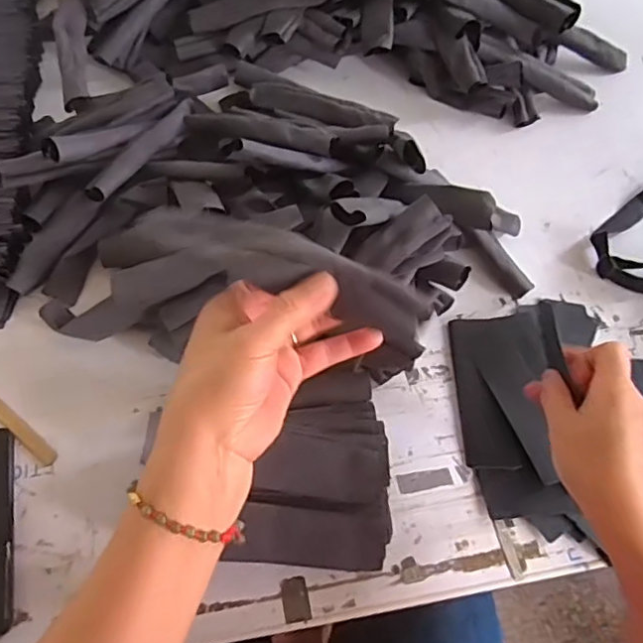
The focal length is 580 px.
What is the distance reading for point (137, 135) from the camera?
0.62 metres

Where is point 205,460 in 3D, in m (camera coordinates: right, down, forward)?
(-0.061, 0.072, 0.305)

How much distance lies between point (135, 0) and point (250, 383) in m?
0.63

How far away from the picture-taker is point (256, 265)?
0.33 metres

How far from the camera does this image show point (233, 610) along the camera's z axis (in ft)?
1.59

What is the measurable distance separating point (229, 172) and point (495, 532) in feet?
1.43

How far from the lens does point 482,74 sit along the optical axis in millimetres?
716

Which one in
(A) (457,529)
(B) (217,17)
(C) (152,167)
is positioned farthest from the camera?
(B) (217,17)

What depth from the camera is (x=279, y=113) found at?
0.66 meters

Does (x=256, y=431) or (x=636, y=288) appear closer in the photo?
(x=256, y=431)

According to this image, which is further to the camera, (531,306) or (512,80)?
(512,80)

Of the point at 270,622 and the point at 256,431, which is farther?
the point at 270,622

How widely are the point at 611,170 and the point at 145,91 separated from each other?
23.03 inches

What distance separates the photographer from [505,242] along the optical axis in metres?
0.67

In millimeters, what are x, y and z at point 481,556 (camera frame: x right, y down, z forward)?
(138, 203, 532)

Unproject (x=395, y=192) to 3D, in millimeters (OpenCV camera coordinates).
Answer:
(80, -141, 628)

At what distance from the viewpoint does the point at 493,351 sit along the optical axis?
1.958 ft

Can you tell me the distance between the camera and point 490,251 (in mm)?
639

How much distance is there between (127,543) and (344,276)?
179mm

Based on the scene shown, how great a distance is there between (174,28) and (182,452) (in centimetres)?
67.1

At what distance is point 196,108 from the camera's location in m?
0.68

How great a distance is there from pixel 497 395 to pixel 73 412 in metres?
0.41

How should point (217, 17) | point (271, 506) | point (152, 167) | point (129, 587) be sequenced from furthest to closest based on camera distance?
point (217, 17) → point (152, 167) → point (271, 506) → point (129, 587)
